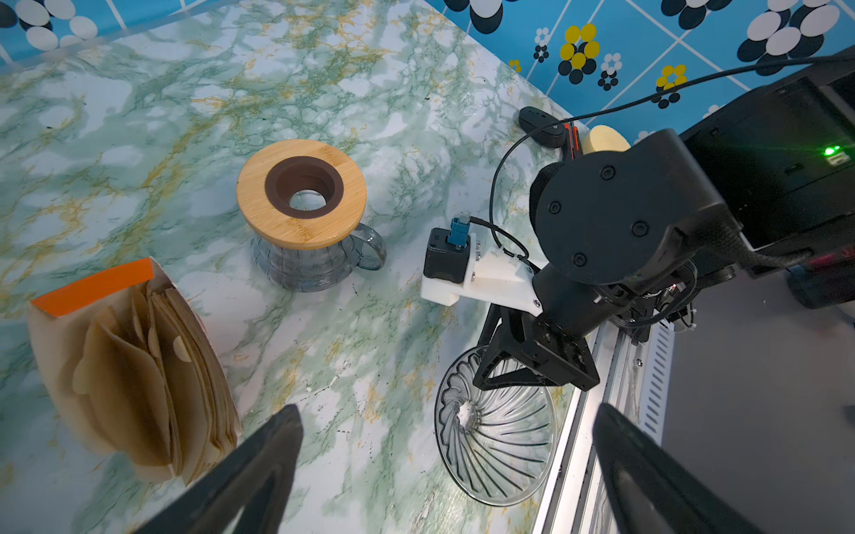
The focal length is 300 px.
Question: Looking at the front of a transparency of this image, is the dripper at pixel 494,430 on the left or right of the orange-tagged packet at pixel 134,378?
Answer: right

Question: If this image were rotated 180 degrees, on which side of the dripper at pixel 494,430 would the orange-tagged packet at pixel 134,378 be, right or left?
Answer: right

Question: If I tell someone to run a cable straight from the camera to one object, which needs less cable, the dripper at pixel 494,430 or the orange-tagged packet at pixel 134,378?
Answer: the orange-tagged packet

